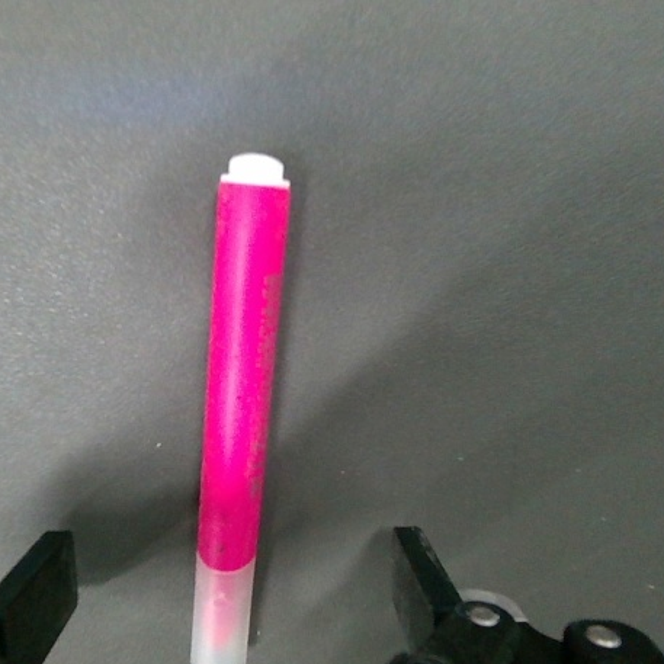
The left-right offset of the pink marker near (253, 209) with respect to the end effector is 6 millimeters to the right.
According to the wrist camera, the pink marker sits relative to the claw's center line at 97 millimeters up.
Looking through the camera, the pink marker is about 121 millimeters away.
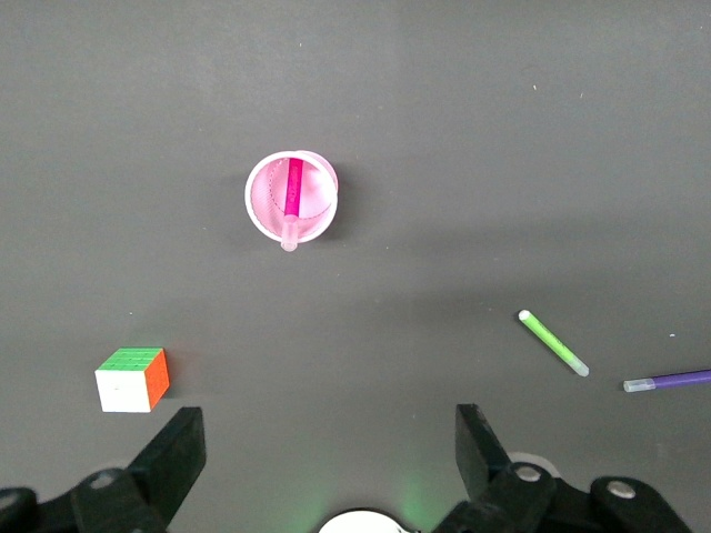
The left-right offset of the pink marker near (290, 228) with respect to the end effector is 58 millimeters to the left.
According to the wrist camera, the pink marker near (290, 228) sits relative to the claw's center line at 81 millimeters up.
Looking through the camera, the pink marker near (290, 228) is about 426 millimeters away.
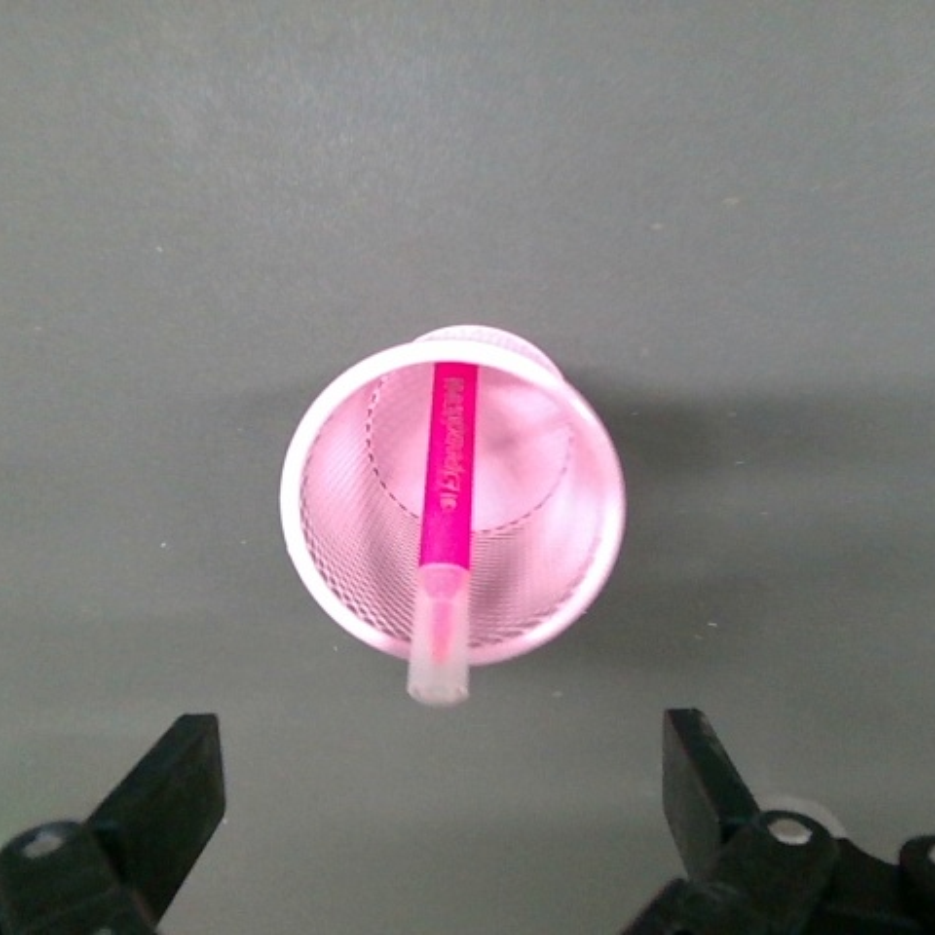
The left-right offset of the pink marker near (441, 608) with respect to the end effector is 4 millimeters to the left.
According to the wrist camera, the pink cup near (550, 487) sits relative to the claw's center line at 47 millimeters up.
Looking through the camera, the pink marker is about 204 millimeters away.
